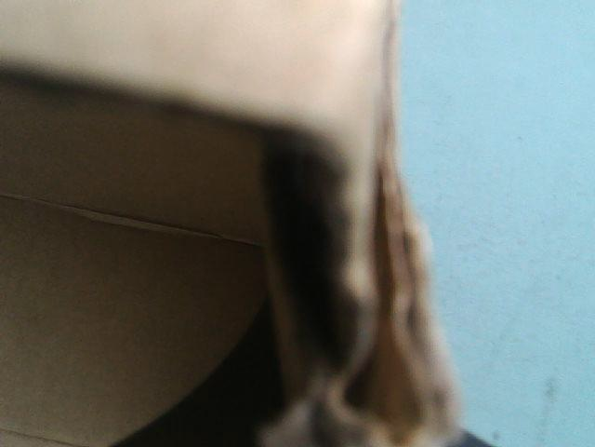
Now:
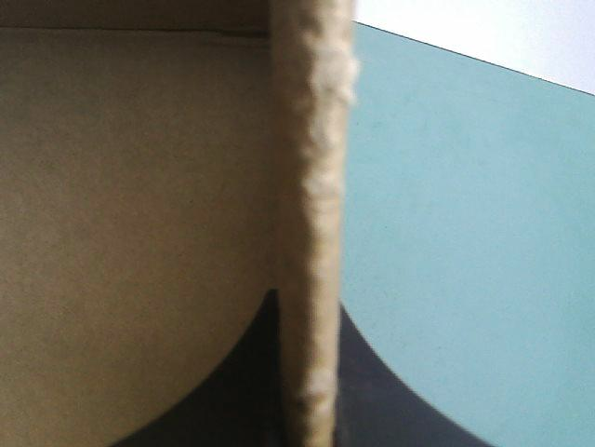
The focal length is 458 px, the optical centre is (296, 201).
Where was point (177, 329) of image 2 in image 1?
out of view
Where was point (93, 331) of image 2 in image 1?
out of view
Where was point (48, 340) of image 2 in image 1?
out of view
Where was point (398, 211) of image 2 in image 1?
out of view
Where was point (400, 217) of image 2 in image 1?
out of view
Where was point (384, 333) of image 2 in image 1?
out of view
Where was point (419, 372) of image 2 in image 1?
out of view
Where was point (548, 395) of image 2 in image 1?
out of view
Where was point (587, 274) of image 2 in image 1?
out of view
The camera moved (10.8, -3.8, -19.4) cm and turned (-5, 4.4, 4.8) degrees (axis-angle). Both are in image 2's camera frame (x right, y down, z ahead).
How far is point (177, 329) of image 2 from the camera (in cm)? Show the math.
Same point in image 1: out of view, so can't triangulate
Depth by eye ~ 16.2 cm
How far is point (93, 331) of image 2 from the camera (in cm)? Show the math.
Same point in image 1: out of view, so can't triangulate
Depth by eye ~ 16.2 cm
